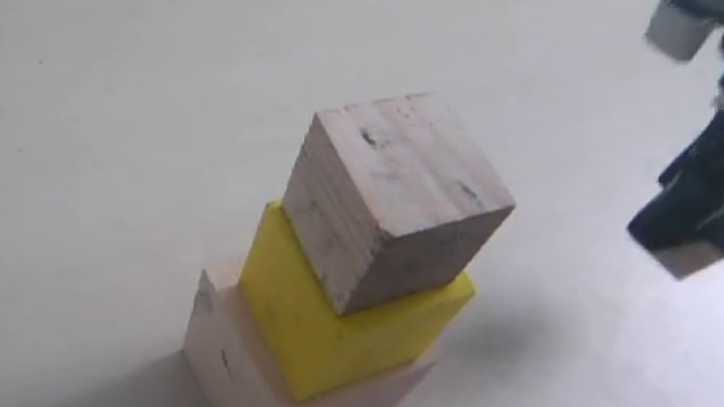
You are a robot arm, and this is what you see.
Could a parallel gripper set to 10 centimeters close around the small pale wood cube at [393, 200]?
Yes.
